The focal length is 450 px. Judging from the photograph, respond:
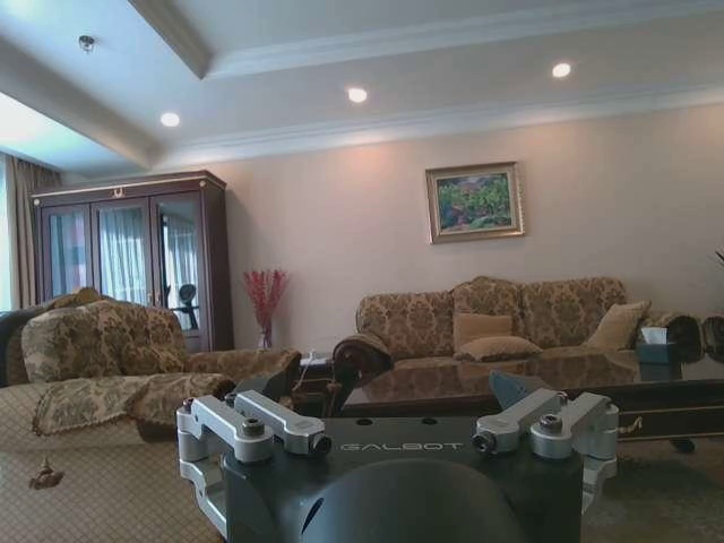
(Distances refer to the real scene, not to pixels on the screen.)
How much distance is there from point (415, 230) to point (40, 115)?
2.788 meters

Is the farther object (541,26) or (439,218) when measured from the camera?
(439,218)

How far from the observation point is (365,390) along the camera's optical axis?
1.874 m

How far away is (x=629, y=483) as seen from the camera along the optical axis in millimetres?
1900

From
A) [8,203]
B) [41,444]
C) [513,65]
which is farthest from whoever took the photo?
[8,203]

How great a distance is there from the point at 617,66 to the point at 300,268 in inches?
114.98

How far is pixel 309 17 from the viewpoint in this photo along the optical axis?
104.64 inches

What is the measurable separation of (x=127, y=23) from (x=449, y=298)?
271.5 centimetres

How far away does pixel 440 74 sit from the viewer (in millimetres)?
3224

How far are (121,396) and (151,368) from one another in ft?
1.857

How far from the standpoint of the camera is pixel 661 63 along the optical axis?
10.870 ft

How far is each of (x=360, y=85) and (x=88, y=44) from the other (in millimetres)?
1724

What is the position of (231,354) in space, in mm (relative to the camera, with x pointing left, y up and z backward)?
(716, -419, -2411)

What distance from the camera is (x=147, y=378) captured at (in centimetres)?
150.5

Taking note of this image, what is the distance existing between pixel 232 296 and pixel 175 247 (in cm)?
63.1

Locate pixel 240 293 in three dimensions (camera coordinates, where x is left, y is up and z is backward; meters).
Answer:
(1.076, -0.142, -3.894)

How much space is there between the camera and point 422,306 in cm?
345.4

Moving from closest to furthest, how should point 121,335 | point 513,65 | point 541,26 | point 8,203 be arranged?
point 121,335
point 541,26
point 513,65
point 8,203

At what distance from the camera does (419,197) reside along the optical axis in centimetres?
381.1

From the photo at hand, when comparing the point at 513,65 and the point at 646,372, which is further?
the point at 513,65

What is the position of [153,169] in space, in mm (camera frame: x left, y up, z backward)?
(1929, 993, -4069)

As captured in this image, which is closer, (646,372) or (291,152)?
(646,372)

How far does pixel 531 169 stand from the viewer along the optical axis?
3.738 metres
